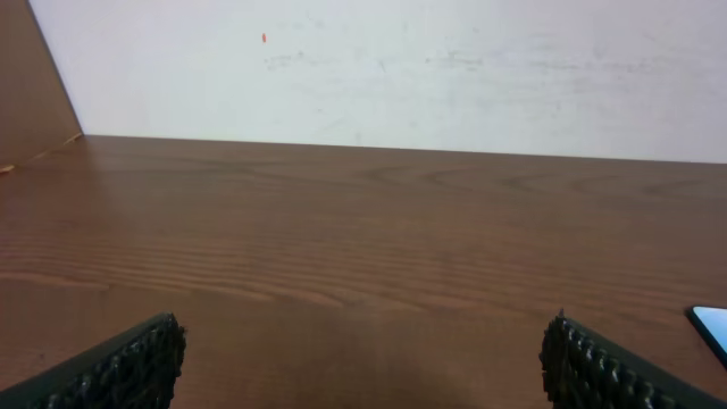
Depth reading at the phone? Roughly is fine. Don't use digits.
=> Twelve inches.
Where does the phone sit laterally compared with the fingertips? Roughly is fine. Don't use digits.
=> Right eleven inches.
